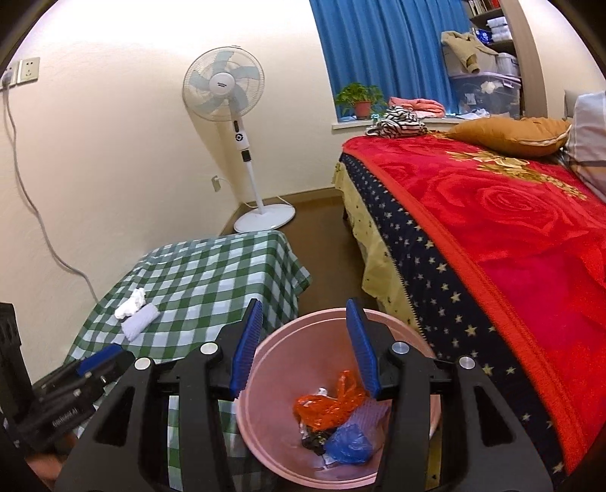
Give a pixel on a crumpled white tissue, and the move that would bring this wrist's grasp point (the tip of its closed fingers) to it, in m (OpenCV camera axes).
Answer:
[131, 307], offset (-0.379, 0.092, 0.271)

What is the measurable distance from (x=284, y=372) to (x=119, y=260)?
58.5 cm

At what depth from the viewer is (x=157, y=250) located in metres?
0.625

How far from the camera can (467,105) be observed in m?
1.452

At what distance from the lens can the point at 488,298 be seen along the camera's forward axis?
143 millimetres

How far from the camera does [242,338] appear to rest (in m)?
0.090

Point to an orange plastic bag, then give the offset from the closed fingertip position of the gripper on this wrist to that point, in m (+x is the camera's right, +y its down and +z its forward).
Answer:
(330, 401), offset (0.047, 0.232, 0.214)

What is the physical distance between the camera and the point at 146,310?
0.371 metres

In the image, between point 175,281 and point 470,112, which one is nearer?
point 175,281

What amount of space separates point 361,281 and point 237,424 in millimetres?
761

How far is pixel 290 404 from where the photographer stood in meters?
0.341

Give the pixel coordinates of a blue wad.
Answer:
[349, 443]

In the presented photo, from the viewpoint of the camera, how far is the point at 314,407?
33.6cm

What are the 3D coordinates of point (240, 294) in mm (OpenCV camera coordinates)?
(-107, 79, 388)

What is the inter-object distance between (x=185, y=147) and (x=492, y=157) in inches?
48.39

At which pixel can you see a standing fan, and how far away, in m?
(227, 95), 0.963 m

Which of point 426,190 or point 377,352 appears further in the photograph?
point 426,190

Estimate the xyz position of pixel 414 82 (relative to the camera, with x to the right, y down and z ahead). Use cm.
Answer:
(102.6, -152.9, 155.2)

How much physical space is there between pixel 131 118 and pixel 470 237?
999mm

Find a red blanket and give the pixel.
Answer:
[511, 227]

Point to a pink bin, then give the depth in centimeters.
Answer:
[273, 382], 30.3 centimeters

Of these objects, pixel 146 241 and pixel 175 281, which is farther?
pixel 146 241

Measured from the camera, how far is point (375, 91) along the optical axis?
141.3 cm
